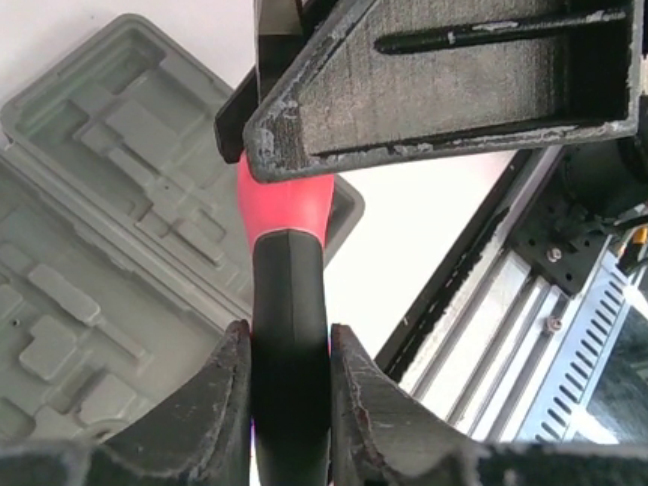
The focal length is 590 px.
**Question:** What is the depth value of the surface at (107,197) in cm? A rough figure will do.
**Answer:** 34 centimetres

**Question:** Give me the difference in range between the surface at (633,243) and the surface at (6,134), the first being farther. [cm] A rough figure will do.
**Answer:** 19 centimetres

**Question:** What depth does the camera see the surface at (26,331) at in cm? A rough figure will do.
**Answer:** 29 centimetres

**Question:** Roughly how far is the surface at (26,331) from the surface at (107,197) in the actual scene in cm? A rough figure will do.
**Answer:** 9 centimetres

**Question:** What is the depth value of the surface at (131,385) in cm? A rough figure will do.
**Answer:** 31 centimetres

